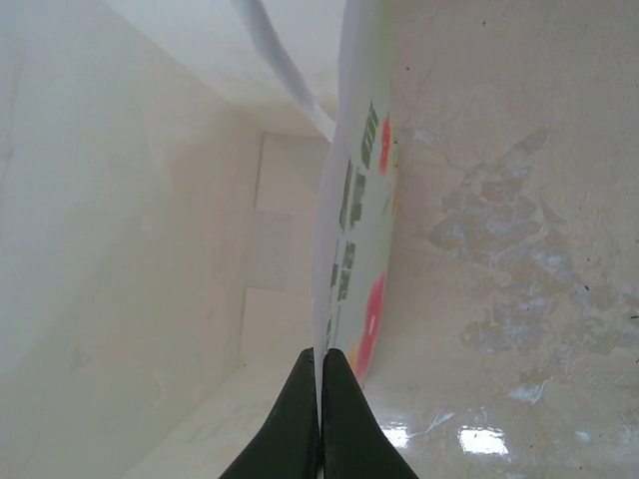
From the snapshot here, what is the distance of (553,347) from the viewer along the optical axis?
294 millimetres

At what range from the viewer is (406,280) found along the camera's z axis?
31.8 cm

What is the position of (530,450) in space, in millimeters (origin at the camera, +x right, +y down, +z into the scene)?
(165, 165, 301)

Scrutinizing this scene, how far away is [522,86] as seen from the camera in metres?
0.293

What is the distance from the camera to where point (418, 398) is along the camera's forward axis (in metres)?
0.319

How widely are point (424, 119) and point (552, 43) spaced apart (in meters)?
0.104

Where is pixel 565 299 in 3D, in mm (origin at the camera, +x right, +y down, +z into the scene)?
(185, 47, 291)

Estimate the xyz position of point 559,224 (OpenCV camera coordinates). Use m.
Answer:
(0.180, -0.010, 0.290)

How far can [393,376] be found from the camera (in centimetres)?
32.3

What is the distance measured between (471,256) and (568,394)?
4.90 inches

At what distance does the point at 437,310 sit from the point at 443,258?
42mm

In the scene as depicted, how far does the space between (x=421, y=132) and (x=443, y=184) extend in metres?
0.045

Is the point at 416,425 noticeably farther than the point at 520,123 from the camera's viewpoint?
Yes

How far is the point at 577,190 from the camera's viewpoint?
28.7cm

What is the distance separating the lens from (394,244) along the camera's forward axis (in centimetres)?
31.9

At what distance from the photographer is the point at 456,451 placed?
0.314 meters

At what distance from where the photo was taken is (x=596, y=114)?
282 millimetres

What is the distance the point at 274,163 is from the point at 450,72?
16.5cm

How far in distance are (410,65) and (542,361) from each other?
25.1 centimetres

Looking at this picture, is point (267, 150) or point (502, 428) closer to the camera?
point (267, 150)

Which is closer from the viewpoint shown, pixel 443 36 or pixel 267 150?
pixel 267 150
